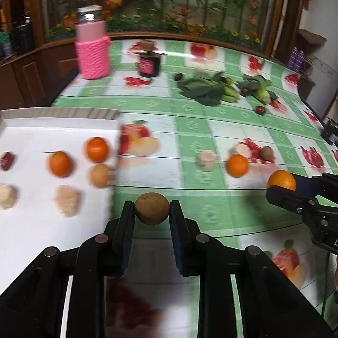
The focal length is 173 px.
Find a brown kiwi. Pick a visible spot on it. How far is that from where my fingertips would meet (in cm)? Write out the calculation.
Where the fingertips would meet: pixel (151, 205), depth ≈ 13.1 cm
Brown kiwi: pixel (152, 208), depth ≈ 10.7 cm
Forward = object depth − fingertip depth = 10.7 − 13.1 = -2.4 cm
Right of the fingertips ≈ 0.0 cm
Down from the fingertips ≈ -0.4 cm
Total distance = √(forward² + right² + down²) = √((-2.4)² + 0.0² + (-0.4)²) = 2.4 cm
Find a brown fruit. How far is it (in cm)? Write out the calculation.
Location: (100, 175)
Opposite edges: (99, 163), (99, 188)
Apparent span = 188 − 163 = 25 px
Actual span ≈ 2.6 cm
Depth = focal length × actual span / apparent span = 173 × 2.6 / 25 = 18.0 cm
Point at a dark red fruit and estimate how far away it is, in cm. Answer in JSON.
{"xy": [7, 161], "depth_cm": 17.2}
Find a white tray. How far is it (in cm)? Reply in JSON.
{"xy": [19, 243], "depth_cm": 12.7}
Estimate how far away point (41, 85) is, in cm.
107.4
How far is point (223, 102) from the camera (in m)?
0.33
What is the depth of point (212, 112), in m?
0.30
